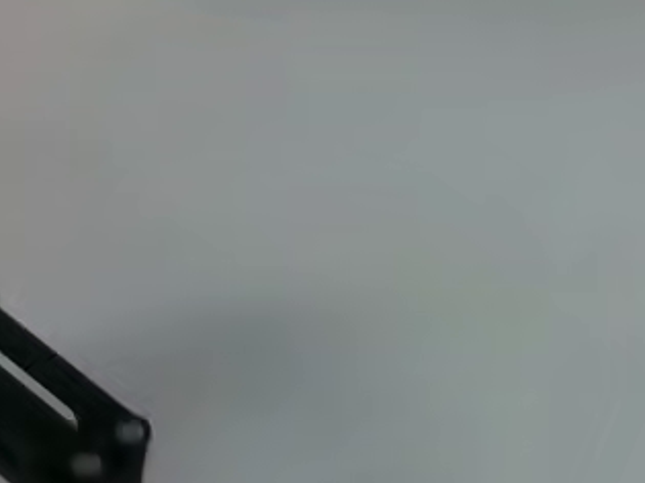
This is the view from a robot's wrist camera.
Q: what is distance of pixel (304, 318) to the camera
Measure in centimeters. Answer in JSON.
A: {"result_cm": 42.4}
Q: Say whether pixel (451, 41) is located less than 30 cm from the camera that shot this. Answer in JSON.
A: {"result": false}
Q: Is pixel (404, 52) nearer to the camera than pixel (334, 363), or the other way round? Answer in JSON.
A: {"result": "pixel (334, 363)"}
